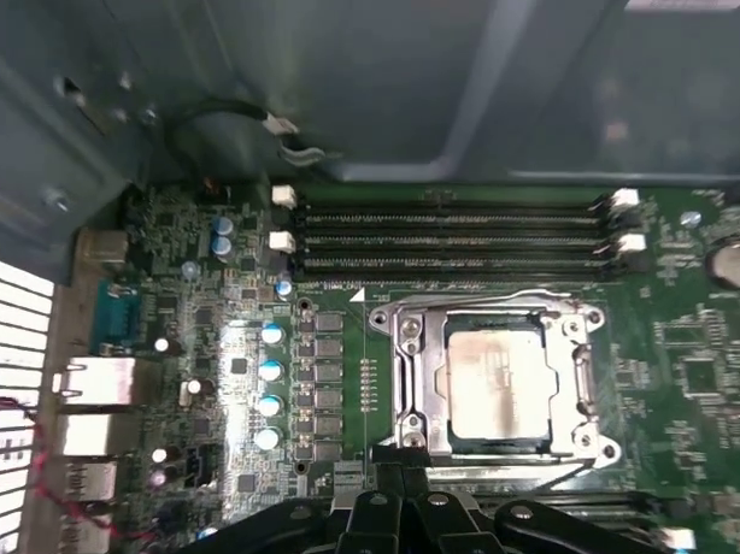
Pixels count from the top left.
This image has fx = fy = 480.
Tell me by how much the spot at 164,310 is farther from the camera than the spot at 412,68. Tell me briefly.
Looks like 5.1 cm.
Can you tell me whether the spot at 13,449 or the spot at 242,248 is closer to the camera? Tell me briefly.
the spot at 13,449
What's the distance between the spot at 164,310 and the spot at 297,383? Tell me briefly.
approx 6.6 cm
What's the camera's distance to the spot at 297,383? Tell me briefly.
19.9 cm, roughly.
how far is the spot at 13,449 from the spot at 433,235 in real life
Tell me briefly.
Straight line: 17.3 cm.
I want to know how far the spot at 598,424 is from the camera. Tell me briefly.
Depth: 19.8 cm.
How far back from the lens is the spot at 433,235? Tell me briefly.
Roughly 21.6 cm from the viewpoint.
